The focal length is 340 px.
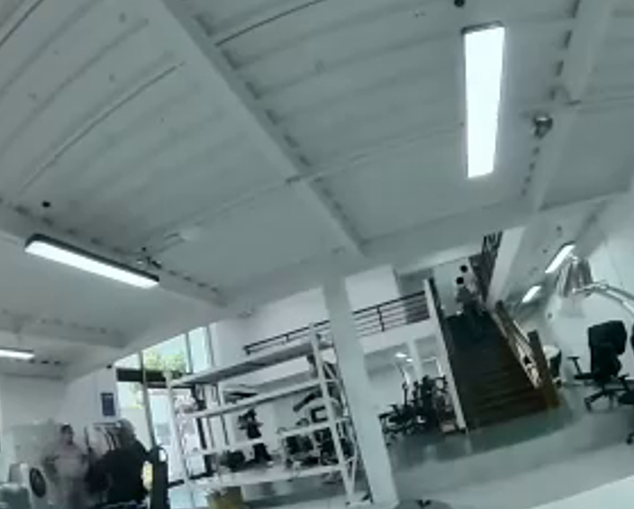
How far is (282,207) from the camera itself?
10.176 feet

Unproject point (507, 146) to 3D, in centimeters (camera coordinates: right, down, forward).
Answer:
(152.7, -98.4, 261.4)

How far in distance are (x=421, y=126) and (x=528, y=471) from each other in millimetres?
3167

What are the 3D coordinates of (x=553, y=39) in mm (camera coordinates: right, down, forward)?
(1310, -1424, 1703)

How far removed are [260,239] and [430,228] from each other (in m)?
1.772

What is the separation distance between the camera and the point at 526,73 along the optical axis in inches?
77.20

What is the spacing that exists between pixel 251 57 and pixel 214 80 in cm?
23.6

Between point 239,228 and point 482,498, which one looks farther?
point 239,228

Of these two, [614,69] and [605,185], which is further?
[605,185]

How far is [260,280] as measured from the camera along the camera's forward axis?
4.213m

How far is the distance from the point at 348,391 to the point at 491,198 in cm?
253.0

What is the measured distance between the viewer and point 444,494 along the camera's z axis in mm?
2598

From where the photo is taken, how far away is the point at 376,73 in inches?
78.93

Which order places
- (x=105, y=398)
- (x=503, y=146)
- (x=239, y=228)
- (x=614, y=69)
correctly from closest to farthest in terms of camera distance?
1. (x=614, y=69)
2. (x=503, y=146)
3. (x=239, y=228)
4. (x=105, y=398)

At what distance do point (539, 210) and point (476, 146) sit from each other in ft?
6.027

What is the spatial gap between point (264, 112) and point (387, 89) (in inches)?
29.60

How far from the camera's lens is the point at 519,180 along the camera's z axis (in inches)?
120.13

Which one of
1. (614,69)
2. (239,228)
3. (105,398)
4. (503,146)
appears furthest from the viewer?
(105,398)

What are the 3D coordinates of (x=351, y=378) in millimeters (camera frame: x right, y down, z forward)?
(311, 1256, 3371)

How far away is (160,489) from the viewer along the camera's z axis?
233.5cm

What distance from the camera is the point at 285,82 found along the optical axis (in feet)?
6.625

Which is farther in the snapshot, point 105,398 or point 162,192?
point 105,398

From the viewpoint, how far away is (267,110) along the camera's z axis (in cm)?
218.6
